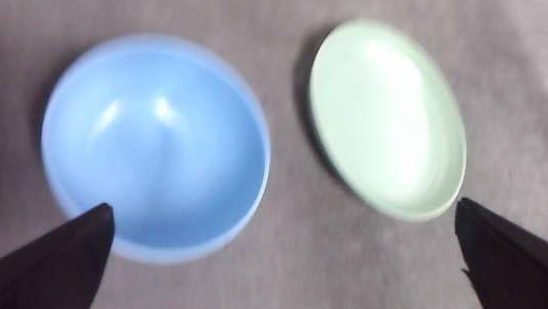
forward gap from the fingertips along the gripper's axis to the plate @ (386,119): 12.8 in.
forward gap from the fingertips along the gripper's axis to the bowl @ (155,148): 7.5 in.
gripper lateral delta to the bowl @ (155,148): 3.7 in to the left.
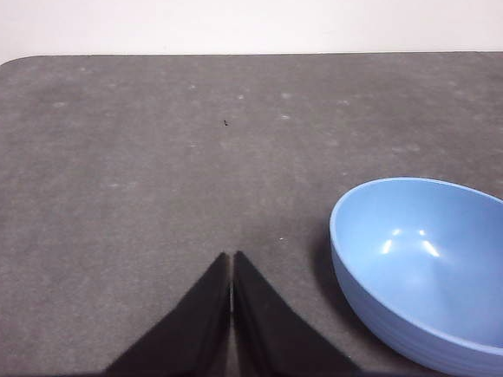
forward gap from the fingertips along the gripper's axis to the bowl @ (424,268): 5.2 in.
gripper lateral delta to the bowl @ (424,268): 5.3 in to the right.
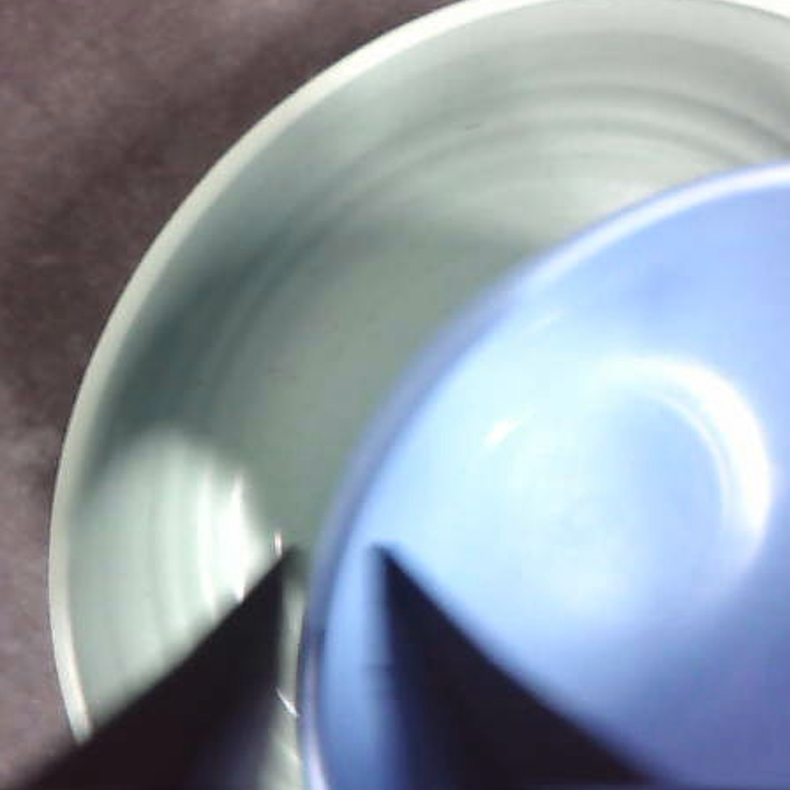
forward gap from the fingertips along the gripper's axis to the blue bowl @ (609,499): 2.1 in.
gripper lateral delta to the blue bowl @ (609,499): 2.4 in to the right.
